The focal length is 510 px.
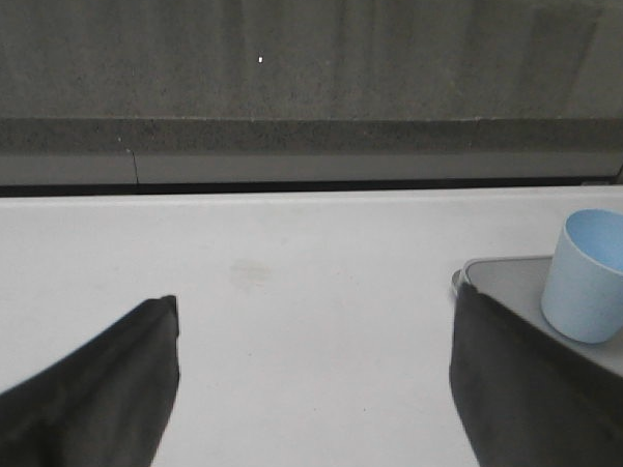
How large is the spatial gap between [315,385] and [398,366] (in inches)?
2.76

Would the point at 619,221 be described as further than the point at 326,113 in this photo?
No

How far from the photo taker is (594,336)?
38.5 cm

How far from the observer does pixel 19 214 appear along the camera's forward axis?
528mm

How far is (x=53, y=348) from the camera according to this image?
41.0 centimetres

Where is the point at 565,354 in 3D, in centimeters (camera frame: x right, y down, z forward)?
(4.1, 1.9, 8.3)

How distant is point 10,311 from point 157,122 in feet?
0.707

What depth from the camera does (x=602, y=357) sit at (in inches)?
15.14

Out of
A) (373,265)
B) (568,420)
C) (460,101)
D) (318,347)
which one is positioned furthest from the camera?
(460,101)

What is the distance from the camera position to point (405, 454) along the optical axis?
0.361 metres

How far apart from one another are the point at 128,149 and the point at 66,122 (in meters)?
0.061

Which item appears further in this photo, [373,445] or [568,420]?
[373,445]

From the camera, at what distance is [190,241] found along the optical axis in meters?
0.514

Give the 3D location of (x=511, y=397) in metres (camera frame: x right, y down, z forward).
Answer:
(0.034, 0.028, 0.089)

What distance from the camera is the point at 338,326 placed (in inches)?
17.43

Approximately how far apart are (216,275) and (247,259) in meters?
0.036

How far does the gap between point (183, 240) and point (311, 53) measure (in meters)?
0.321

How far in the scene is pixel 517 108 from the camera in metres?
0.576

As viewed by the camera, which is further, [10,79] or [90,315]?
[10,79]

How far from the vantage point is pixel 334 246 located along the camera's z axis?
0.521 meters

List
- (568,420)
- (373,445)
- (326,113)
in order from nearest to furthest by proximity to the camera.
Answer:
1. (568,420)
2. (373,445)
3. (326,113)

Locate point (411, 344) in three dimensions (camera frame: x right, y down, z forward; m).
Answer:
(0.084, 0.093, 0.434)
